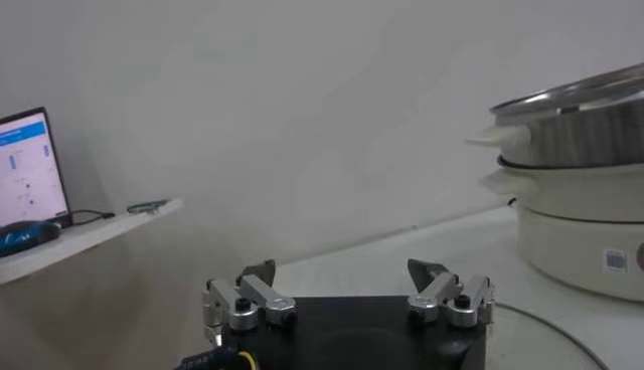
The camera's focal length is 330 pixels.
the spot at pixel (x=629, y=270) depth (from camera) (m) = 0.317
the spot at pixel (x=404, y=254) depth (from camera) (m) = 0.608
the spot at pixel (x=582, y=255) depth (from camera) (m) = 0.351
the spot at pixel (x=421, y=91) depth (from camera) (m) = 0.685
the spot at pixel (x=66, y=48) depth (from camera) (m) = 0.737
